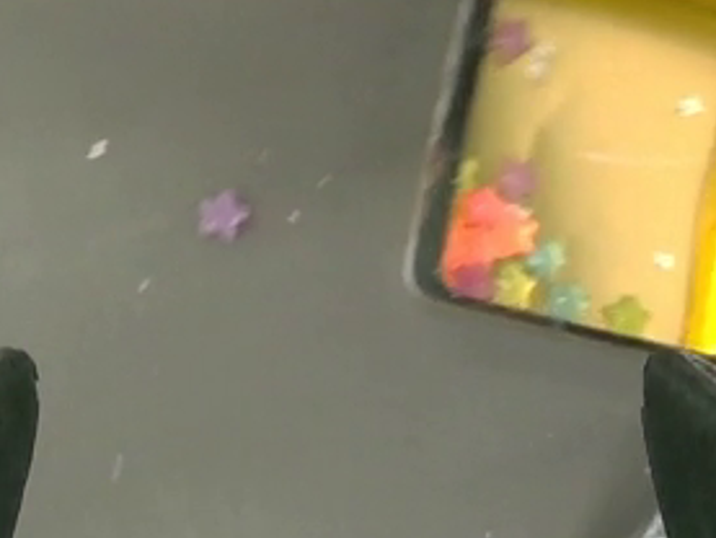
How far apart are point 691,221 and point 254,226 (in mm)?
210

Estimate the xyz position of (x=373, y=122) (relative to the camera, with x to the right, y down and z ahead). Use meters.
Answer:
(0.007, -0.067, 0.463)

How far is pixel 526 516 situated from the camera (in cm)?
47.0

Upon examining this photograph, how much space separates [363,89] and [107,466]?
201mm

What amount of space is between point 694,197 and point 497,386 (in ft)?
0.438

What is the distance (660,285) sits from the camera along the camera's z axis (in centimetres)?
48.3

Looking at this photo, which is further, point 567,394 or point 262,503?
point 567,394

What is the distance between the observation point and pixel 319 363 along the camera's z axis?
454 millimetres

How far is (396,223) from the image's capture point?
18.24 inches

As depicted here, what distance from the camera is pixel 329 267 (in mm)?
456

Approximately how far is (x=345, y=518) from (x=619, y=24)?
0.265 meters

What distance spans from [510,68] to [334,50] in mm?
83

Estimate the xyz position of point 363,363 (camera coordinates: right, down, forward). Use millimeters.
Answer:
(2, 42, 458)

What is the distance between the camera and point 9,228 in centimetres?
43.1

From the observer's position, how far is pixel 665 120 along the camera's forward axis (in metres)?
0.487

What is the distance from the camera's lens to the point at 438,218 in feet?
1.416

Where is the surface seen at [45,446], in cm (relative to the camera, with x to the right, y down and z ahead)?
(-13.2, 7.5, 43.0)

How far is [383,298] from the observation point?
1.511 feet

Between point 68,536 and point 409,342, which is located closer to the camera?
point 68,536

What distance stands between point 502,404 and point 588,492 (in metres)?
0.059

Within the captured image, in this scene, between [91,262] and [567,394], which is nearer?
[91,262]
